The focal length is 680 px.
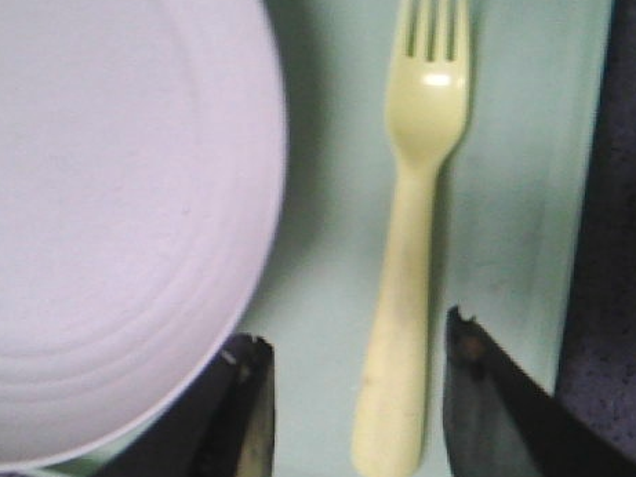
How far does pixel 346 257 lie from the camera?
0.23m

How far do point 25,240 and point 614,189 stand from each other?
0.684 ft

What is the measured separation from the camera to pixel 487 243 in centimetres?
22.5

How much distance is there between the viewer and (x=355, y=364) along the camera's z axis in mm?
238

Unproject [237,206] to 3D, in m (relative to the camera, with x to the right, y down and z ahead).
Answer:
(-0.028, -0.011, 0.238)

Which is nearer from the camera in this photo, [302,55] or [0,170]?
[302,55]

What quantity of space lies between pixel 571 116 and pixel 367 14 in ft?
0.25

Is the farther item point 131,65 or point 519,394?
point 131,65

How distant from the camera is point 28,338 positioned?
0.26 meters

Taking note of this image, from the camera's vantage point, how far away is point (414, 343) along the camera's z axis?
226mm

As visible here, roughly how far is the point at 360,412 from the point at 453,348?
5.36 inches

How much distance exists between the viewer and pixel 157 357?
0.24 meters

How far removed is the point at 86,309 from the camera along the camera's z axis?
0.26 m

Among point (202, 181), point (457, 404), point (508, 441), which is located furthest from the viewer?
point (202, 181)

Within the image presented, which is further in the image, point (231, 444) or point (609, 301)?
point (609, 301)

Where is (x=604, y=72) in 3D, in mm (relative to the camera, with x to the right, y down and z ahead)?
(92, -54, 214)

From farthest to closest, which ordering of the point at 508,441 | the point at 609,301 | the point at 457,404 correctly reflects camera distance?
the point at 609,301, the point at 457,404, the point at 508,441

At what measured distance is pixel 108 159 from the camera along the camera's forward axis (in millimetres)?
248

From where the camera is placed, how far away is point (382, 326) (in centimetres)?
23.1

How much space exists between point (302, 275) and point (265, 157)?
0.04 metres

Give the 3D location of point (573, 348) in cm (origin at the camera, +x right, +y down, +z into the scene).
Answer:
(8.4, 3.6, 22.4)

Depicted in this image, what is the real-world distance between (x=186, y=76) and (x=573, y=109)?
132 millimetres

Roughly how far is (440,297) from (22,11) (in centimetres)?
18.3
